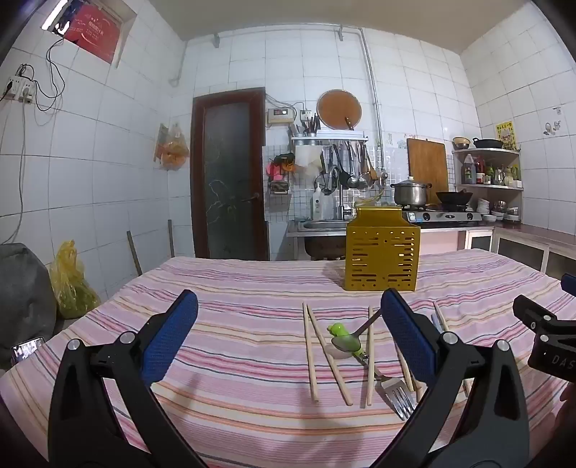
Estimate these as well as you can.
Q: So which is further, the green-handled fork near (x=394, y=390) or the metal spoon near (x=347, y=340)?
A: The metal spoon is the farther one.
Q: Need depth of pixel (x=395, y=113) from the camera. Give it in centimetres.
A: It's about 158.5 centimetres away.
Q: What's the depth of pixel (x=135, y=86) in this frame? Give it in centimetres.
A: It's 108.9 centimetres away.
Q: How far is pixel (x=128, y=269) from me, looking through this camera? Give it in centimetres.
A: About 120.5 centimetres.
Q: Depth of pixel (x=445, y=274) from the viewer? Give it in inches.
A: Roughly 16.8 inches from the viewpoint.
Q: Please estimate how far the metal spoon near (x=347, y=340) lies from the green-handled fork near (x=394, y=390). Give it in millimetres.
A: Around 86 millimetres, point to point.
